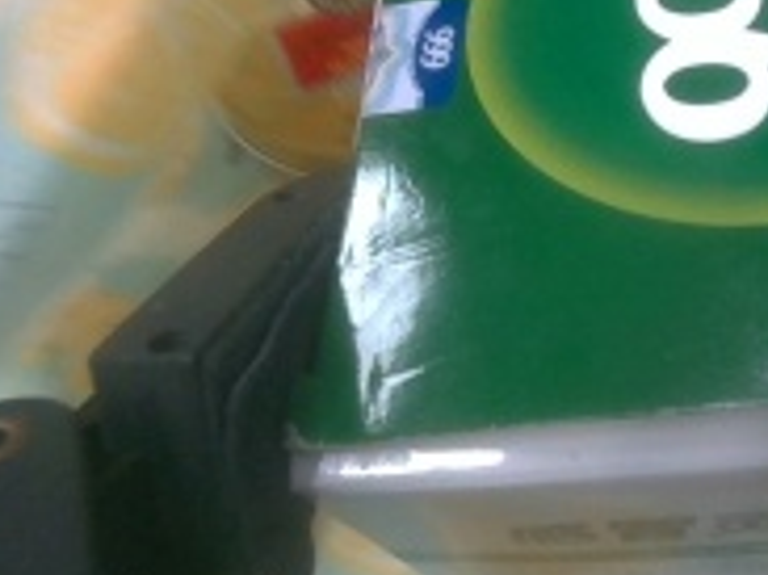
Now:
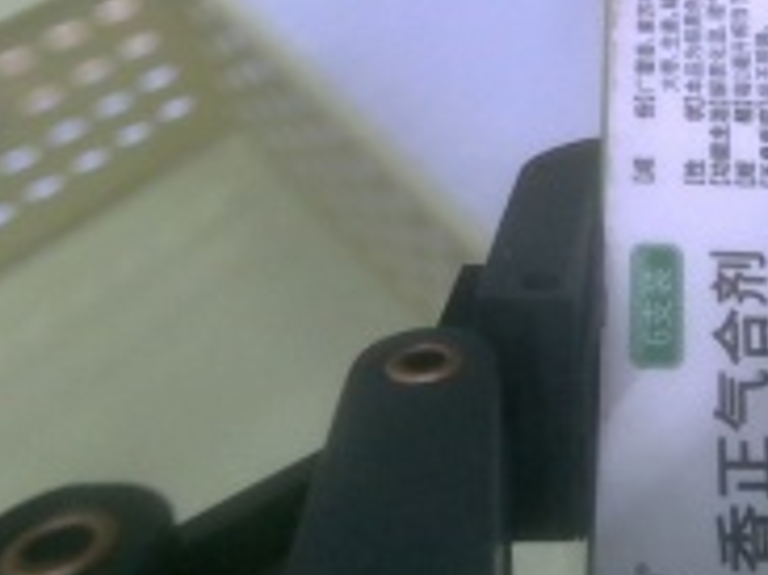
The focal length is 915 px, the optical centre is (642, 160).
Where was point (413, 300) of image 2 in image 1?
out of view
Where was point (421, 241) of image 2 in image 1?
out of view
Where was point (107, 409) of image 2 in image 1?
out of view
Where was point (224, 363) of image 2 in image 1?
out of view
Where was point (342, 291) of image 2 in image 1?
out of view
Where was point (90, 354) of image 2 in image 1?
out of view
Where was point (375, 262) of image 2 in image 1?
out of view
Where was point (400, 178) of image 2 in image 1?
out of view
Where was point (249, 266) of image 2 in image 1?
out of view
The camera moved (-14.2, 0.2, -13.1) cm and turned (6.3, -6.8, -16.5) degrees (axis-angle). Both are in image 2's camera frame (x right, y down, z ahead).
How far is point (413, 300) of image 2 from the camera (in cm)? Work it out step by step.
Match in image 1: out of view, so can't triangulate
Depth by eye ≈ 28.1 cm
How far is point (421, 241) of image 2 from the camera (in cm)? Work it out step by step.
Match in image 1: out of view, so can't triangulate
Depth by eye ≈ 24.3 cm
